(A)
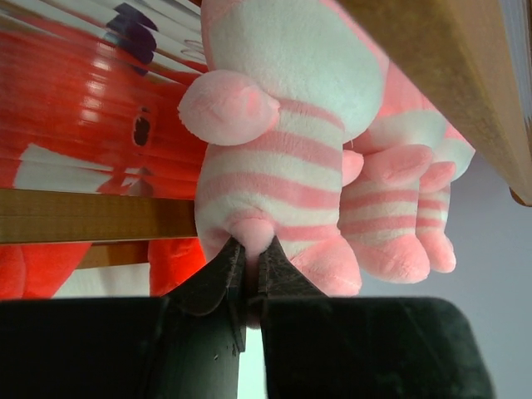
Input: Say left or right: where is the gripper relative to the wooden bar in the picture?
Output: right
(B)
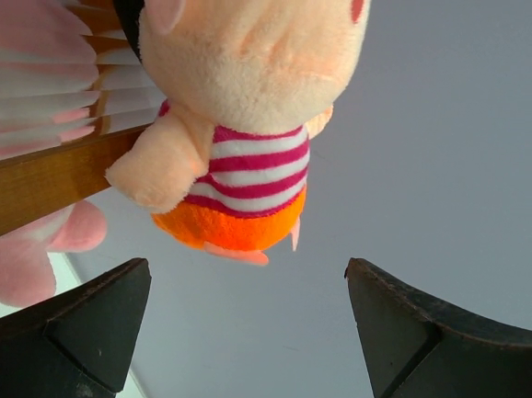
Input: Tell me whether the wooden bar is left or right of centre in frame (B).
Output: left
